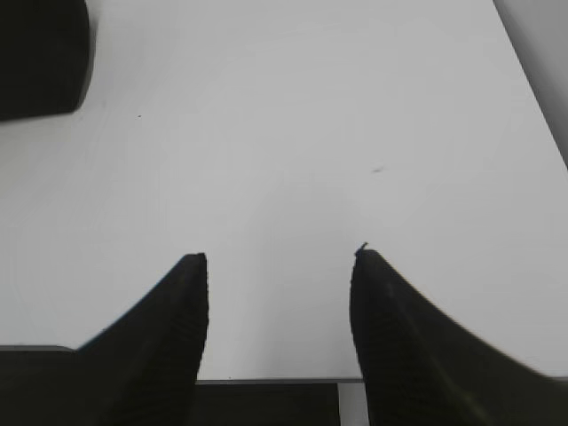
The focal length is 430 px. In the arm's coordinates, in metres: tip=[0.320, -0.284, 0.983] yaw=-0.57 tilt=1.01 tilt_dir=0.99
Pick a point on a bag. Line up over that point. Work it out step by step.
Bag: at (41, 57)
Going straight down, the gripper lands at: (275, 403)
Error right in the picture ≈ -0.199 m
Error up in the picture ≈ 0.267 m
Picture right, in the arm's axes = (cos(yaw), sin(yaw)) = (cos(-0.57), sin(-0.57)) = (0.842, -0.540)
Picture up, in the arm's axes = (-sin(yaw), cos(yaw)) = (0.540, 0.842)
Move = error right × picture right + error up × picture up = -0.199 × (0.842, -0.540) + 0.267 × (0.540, 0.842) = (-0.023, 0.332) m
Goal = tip + move = (0.320, -0.284) + (-0.023, 0.332) = (0.297, 0.048) m
Distance to move = √((-0.023)² + 0.332²) = 0.333 m
Lined up before moving (within 0.02 m)? 0.333 ≥ 0.02, so no
